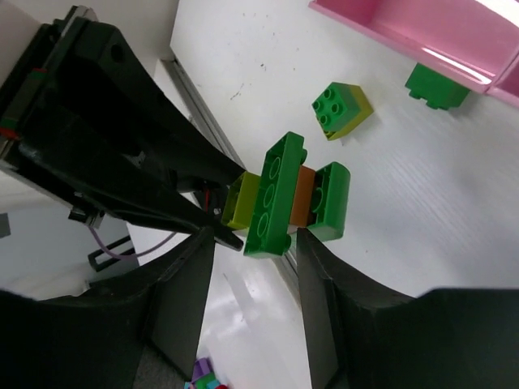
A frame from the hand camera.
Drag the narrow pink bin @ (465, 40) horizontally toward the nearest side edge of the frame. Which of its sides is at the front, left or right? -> right
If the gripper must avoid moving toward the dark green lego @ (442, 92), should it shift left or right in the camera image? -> left
